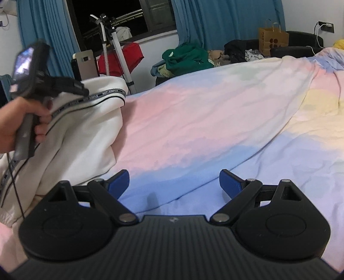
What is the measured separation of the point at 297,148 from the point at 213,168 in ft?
0.533

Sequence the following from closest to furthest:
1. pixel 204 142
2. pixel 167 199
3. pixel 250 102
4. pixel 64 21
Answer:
pixel 167 199
pixel 204 142
pixel 250 102
pixel 64 21

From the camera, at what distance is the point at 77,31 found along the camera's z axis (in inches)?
52.80

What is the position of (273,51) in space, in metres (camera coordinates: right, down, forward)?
(0.694, -0.591, 0.874)

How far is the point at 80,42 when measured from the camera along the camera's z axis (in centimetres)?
142.5

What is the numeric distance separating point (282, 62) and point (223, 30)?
116.1 centimetres

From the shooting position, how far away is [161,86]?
0.532m

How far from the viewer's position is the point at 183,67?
1.141m

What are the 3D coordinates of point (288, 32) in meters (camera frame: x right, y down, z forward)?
(1.159, -1.044, 1.077)

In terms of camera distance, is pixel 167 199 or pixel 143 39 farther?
pixel 143 39

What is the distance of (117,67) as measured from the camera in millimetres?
1183

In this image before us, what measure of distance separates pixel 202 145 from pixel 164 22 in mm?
1697

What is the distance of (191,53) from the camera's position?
1.217 m

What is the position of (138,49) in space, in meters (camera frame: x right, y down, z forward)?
(-0.315, -0.718, 1.187)

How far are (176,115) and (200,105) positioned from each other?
0.068 m

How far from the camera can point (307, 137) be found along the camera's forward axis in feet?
0.770

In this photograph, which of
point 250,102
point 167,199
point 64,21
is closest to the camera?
point 167,199

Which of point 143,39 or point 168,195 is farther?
point 143,39

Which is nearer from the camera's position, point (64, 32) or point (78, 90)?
point (78, 90)

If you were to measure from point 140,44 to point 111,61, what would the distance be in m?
0.494

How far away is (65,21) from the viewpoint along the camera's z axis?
3.588ft

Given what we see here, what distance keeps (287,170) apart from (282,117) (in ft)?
0.485

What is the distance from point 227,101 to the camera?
39.1 cm
